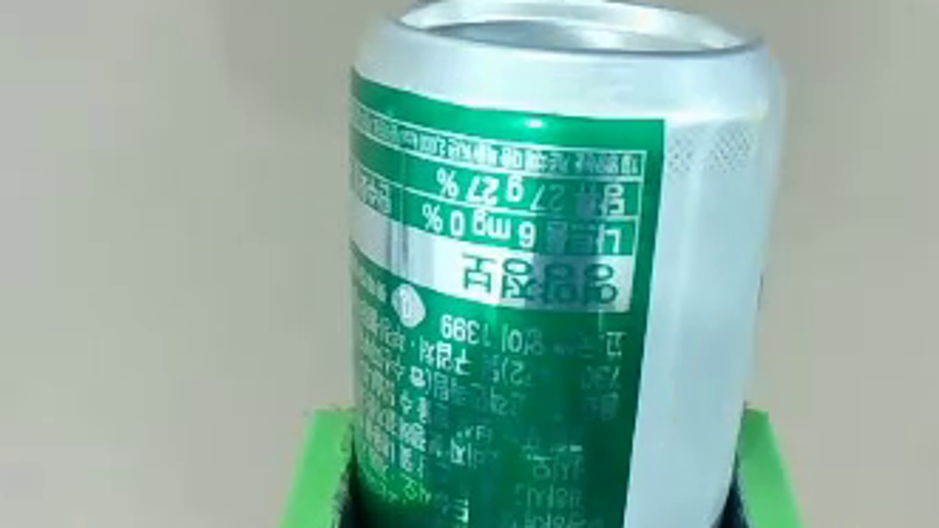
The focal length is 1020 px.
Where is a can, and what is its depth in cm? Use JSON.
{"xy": [563, 154], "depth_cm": 10.0}
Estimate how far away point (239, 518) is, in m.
0.303
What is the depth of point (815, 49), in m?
0.314
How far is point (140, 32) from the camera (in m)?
0.282
